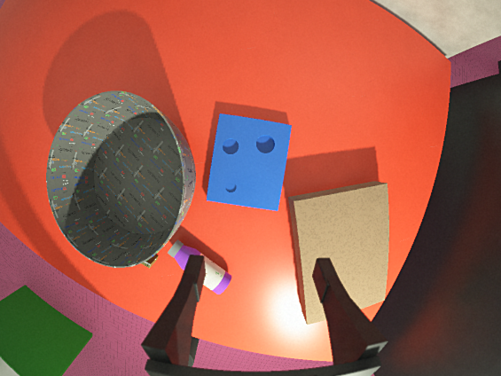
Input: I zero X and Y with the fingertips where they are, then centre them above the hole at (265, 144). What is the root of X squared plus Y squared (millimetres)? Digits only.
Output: 104
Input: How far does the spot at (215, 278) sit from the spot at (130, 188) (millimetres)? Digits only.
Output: 215
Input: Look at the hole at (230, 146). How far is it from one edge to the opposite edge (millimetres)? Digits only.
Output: 26
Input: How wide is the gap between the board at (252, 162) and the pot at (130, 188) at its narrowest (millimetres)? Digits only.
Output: 20
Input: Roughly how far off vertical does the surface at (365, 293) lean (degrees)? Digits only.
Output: 90
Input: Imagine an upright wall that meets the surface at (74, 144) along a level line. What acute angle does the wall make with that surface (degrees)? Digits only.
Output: 5
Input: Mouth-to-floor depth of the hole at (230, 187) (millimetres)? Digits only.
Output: 3
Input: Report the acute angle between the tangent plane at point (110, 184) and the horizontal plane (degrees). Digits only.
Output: 0
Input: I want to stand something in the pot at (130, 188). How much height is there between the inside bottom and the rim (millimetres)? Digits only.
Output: 115
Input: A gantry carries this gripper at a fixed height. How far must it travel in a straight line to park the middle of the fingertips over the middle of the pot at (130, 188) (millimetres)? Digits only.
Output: 200
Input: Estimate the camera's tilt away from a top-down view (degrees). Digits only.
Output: 6
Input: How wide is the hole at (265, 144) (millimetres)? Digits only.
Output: 30
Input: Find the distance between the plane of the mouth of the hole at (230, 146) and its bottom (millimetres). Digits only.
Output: 9
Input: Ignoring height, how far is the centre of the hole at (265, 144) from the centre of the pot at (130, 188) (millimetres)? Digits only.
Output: 223
